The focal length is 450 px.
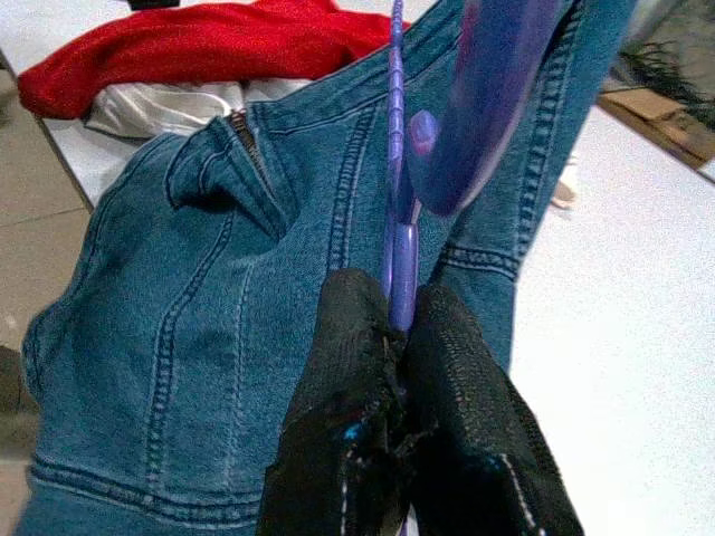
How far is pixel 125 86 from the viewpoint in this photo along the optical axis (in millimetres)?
340

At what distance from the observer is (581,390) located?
312mm

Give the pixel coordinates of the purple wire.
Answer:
(392, 166)

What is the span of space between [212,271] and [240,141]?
7.0 cm

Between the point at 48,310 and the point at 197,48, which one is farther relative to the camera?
the point at 197,48

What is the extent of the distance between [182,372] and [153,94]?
234mm

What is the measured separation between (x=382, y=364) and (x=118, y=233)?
25.4cm

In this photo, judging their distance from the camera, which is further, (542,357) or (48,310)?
(542,357)

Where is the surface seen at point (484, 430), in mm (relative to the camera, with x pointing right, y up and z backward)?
(16, -21, -57)

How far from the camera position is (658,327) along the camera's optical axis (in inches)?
14.85

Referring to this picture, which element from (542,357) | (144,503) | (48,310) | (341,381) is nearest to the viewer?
(341,381)

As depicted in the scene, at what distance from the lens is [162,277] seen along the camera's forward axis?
0.237 meters

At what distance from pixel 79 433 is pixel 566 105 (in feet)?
0.869

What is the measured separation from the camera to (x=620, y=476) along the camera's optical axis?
0.276 m

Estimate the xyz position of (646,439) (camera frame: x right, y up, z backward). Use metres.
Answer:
(0.194, -0.115, -0.299)

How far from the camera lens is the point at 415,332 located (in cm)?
7.9

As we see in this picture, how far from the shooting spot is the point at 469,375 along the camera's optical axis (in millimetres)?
63

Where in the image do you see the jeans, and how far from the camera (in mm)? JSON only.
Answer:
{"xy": [200, 302], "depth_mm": 218}

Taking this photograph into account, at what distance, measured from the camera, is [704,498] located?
0.925ft
